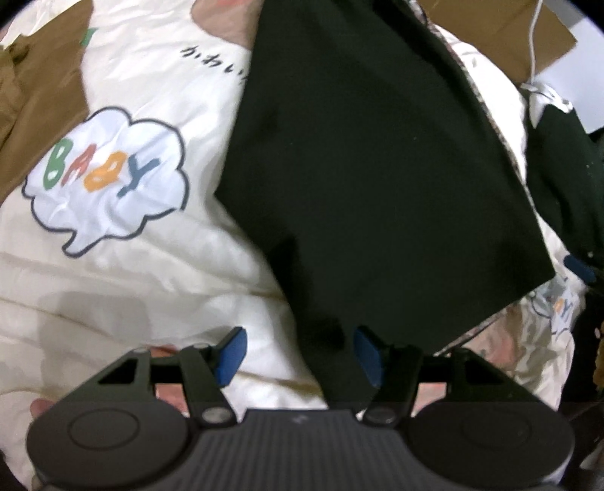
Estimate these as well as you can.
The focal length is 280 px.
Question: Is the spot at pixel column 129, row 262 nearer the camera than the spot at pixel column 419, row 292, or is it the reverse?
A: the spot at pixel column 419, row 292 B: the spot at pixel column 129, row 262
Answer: B

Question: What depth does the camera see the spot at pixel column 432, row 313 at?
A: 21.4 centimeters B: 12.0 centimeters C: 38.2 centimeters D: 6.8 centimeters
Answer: A

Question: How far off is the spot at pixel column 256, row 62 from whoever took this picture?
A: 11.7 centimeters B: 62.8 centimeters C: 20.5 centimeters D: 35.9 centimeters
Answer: C

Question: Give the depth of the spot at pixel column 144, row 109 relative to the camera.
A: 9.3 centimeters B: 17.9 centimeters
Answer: B

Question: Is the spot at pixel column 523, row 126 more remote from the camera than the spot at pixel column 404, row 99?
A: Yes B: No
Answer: A

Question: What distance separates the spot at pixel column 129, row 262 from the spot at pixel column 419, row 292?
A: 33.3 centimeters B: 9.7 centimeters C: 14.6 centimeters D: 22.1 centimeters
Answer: D

